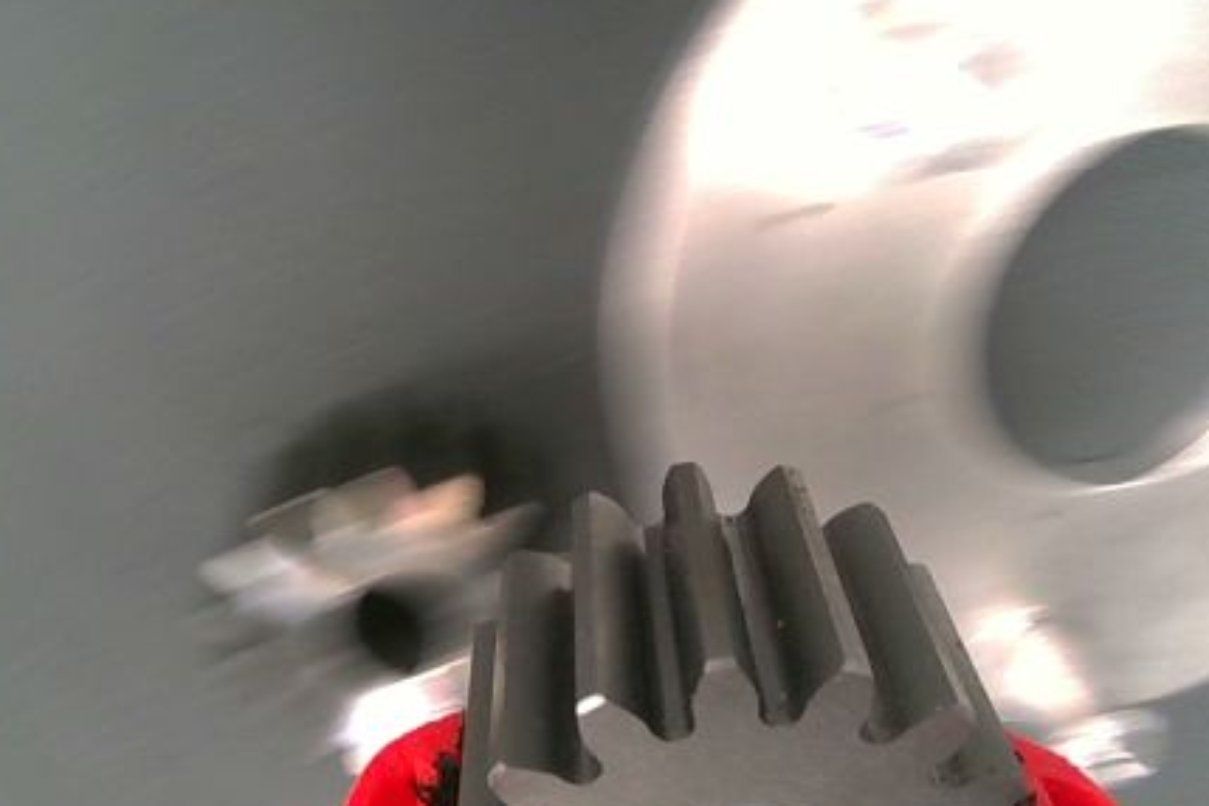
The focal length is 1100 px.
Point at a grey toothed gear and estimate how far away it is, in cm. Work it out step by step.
Pixel: (745, 773)
Opposite edges: (466, 746), (1007, 746)
Apparent span = 1007 − 466 = 541 px
Real span ≈ 3.9 cm
Depth = focal length × real span ÷ apparent span = 1100 × 3.9 ÷ 541 = 7.9 cm
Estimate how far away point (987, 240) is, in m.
0.138
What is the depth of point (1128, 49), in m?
0.129
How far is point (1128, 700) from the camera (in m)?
0.184
